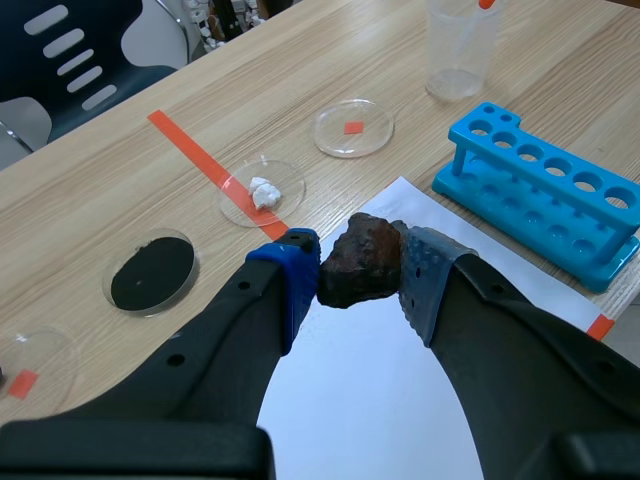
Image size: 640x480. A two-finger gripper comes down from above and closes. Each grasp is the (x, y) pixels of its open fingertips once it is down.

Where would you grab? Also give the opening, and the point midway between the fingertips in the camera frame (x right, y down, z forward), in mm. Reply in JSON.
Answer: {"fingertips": [[239, 209], [291, 184]], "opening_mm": 58, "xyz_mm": [-58, -51, 399]}

